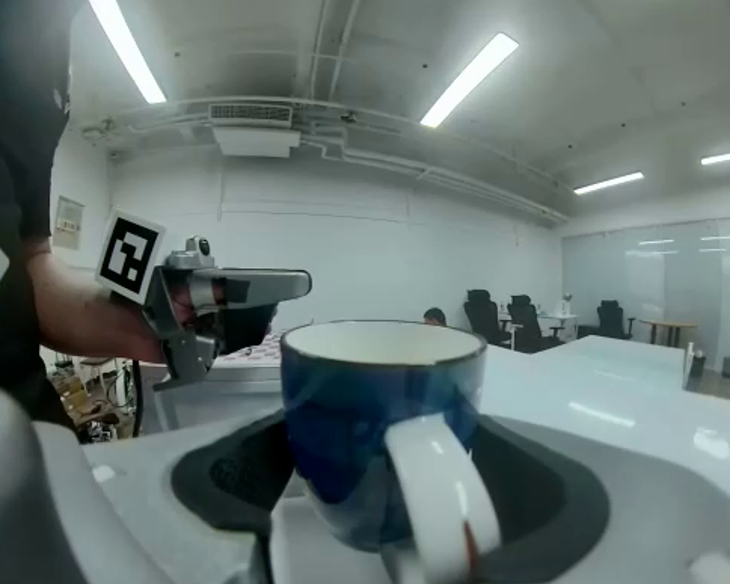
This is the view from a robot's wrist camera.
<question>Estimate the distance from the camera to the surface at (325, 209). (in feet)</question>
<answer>About 10.3 feet.</answer>
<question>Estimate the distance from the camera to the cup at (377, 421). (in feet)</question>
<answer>About 0.2 feet.</answer>
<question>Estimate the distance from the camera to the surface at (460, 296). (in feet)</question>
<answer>About 12.3 feet.</answer>
